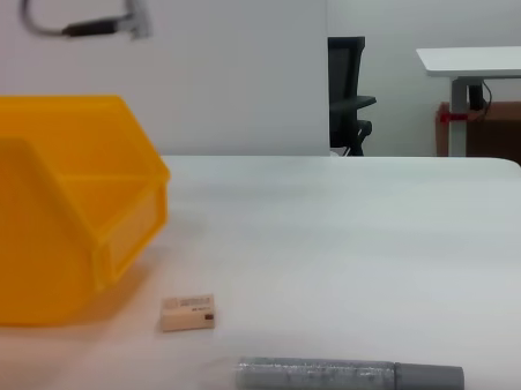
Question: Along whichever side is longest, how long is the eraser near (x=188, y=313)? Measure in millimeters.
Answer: Looks like 31 mm.

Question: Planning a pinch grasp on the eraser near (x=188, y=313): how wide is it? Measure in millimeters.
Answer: Somewhere near 20 mm.

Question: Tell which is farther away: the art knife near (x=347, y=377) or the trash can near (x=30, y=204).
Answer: The trash can is further away.

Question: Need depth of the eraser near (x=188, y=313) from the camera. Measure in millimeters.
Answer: The depth is 413 mm.

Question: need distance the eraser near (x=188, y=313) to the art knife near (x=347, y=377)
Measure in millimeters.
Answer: approx 111 mm

